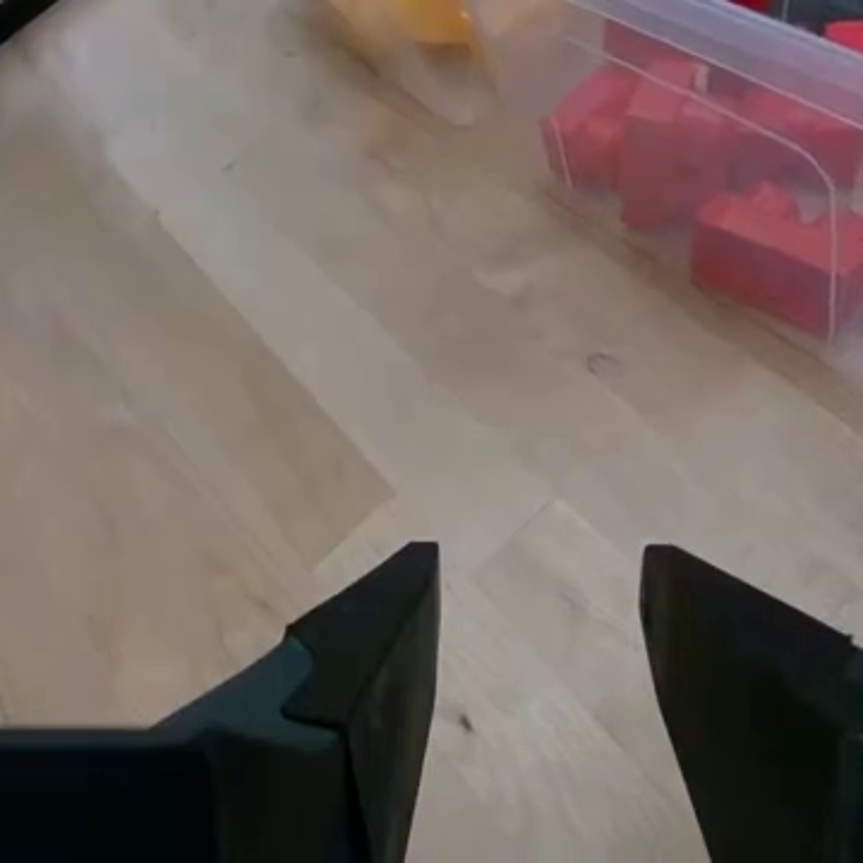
the red block near x=785, y=262 forward offset from fingertips along the tool axis:
18.3 cm
end effector centering move for the red block near x=785, y=262:
10.0 cm right, 1.7 cm up
